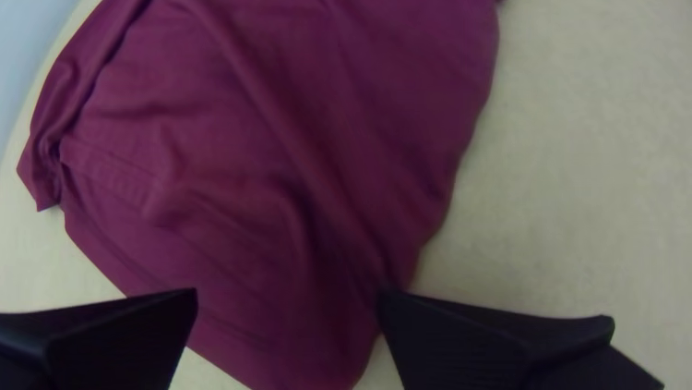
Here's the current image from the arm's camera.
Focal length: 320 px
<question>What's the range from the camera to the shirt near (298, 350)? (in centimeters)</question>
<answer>12.4 centimeters</answer>
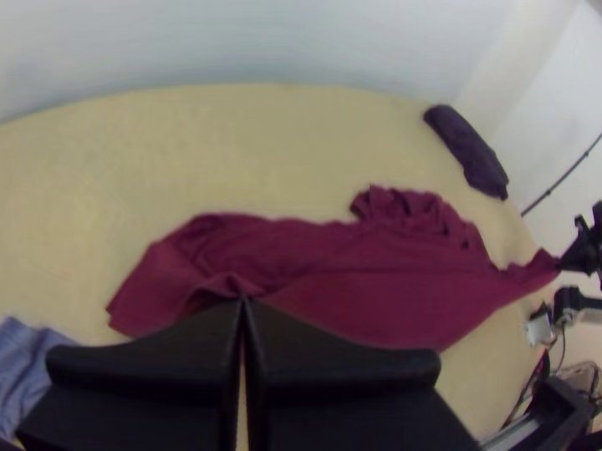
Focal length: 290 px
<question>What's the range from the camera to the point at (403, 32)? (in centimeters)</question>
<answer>60.3 centimeters</answer>
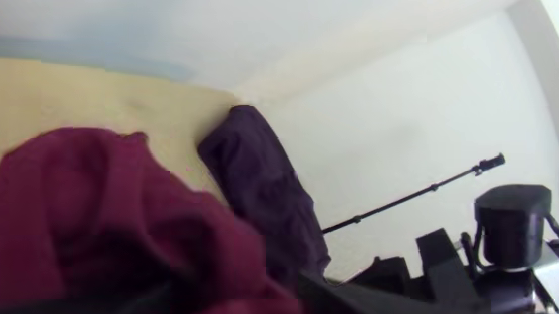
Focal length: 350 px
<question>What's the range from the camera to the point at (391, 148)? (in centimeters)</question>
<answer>164.6 centimeters</answer>
